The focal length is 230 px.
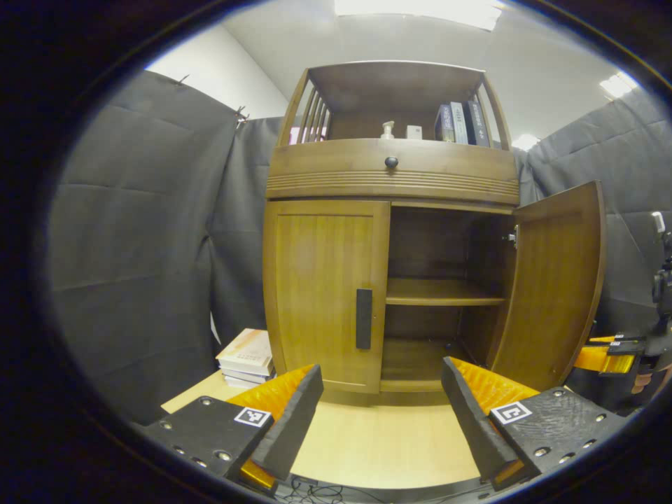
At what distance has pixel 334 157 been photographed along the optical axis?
0.514 metres

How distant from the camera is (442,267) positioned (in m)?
0.820

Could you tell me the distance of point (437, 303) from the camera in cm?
48.0

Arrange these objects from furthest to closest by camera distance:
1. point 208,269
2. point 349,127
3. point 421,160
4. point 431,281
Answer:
point 208,269, point 349,127, point 431,281, point 421,160

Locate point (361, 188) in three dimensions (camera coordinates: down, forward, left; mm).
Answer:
(-167, 497, -55)

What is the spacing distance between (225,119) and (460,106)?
1.416m

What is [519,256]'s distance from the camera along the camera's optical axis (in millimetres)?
367

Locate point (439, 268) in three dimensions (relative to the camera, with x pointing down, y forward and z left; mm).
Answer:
(76, 822, -412)

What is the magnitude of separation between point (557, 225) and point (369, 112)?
988mm

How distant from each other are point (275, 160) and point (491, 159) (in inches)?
22.31

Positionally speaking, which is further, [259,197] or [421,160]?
[259,197]

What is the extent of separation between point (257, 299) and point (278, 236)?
77.5cm

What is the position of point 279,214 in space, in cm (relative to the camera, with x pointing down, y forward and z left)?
(-10.4, 53.8, 14.3)

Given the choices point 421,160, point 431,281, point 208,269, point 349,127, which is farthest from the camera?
point 208,269

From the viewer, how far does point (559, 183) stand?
0.797 metres

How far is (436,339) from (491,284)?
1.475 ft

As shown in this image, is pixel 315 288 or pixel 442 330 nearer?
pixel 315 288

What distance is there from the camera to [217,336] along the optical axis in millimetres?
1124

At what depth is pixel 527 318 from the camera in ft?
0.991

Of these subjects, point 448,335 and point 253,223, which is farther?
point 253,223

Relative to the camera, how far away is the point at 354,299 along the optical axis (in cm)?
51.4

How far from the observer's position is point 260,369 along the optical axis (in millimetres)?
607

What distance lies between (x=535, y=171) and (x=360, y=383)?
1.582 metres
